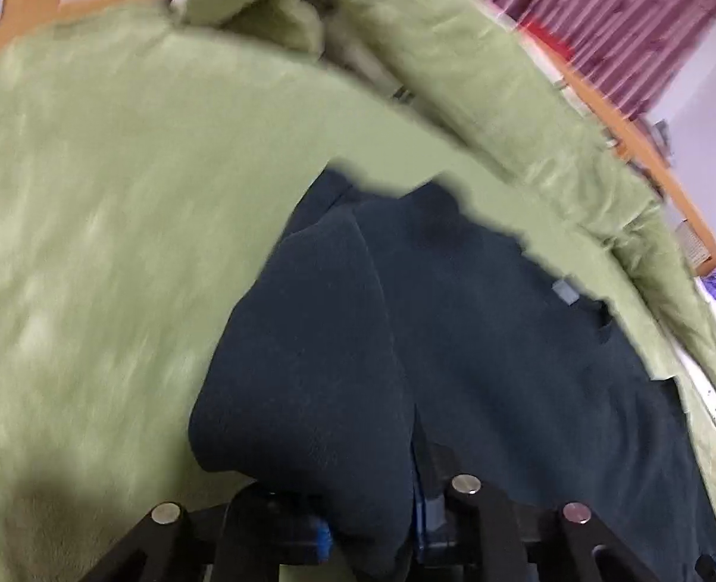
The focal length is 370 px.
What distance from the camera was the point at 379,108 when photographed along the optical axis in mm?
474

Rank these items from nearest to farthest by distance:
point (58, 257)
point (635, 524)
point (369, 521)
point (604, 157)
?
point (369, 521) < point (58, 257) < point (635, 524) < point (604, 157)

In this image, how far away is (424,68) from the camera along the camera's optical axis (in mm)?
484

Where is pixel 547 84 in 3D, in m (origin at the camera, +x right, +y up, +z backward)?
(0.388, 0.442, -0.604)

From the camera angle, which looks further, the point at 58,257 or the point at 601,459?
the point at 601,459

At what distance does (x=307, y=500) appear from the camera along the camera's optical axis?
0.075m

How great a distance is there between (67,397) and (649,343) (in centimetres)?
69.8

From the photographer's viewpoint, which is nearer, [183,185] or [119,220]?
[119,220]

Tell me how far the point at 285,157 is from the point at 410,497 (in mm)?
274

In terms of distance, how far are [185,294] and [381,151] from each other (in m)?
0.278

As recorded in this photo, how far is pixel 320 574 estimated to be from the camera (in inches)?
4.43

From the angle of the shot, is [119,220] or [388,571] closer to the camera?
[388,571]

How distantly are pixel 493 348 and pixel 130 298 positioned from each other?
8.26 inches

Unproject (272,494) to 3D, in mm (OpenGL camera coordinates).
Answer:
(-21, -48, -76)

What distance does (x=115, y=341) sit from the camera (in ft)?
0.450

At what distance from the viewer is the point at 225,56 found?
0.400m

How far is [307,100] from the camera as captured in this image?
1.277 feet

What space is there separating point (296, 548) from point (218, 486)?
0.240 feet

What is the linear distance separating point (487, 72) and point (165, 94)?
1.605 ft

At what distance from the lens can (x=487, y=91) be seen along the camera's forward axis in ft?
1.677

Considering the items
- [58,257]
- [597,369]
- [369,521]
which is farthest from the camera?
[597,369]

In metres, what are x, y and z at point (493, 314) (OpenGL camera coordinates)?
(0.095, -0.016, -0.245)

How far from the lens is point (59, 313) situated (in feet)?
0.424
